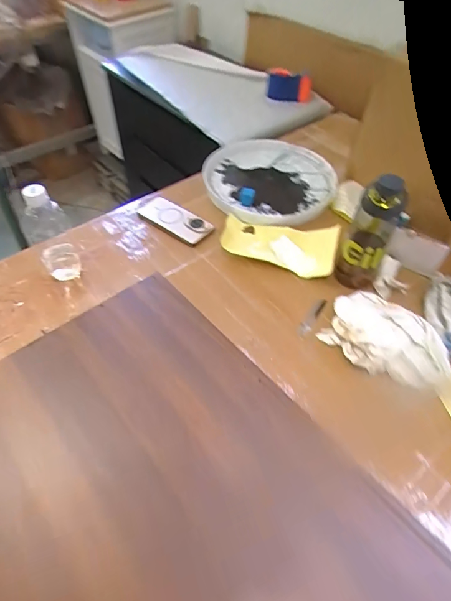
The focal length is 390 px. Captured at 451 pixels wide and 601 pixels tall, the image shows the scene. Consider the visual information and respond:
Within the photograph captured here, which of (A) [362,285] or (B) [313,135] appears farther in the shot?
(B) [313,135]

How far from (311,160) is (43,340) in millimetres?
768

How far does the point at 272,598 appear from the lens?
0.46 meters

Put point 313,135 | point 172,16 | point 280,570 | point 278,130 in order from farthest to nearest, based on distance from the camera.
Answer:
point 172,16, point 278,130, point 313,135, point 280,570

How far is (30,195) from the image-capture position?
60.9 centimetres

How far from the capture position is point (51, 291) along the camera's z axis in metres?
0.71

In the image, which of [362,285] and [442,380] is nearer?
[442,380]

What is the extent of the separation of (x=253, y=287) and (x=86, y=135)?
1.80 metres

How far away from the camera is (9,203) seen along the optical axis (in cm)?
180.3

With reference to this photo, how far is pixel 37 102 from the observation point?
2.01 meters

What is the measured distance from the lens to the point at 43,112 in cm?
207.9

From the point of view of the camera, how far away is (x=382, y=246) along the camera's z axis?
2.255ft

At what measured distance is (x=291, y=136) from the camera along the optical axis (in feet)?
3.82

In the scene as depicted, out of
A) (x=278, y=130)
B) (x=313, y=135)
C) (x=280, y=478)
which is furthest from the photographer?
(x=278, y=130)

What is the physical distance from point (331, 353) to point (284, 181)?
0.49 metres

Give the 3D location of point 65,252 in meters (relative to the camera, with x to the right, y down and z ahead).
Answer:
(-0.297, -0.090, 0.724)

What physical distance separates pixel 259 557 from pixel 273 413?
0.18 metres

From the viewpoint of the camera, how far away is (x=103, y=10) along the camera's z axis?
1460mm

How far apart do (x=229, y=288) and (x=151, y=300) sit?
15.6 centimetres

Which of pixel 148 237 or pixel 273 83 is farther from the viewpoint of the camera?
pixel 273 83

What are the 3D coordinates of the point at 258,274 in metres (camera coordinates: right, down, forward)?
(0.065, -0.053, 0.777)

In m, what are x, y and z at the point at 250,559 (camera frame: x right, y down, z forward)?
(0.031, 0.322, 0.485)

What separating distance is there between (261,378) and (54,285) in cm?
42.0
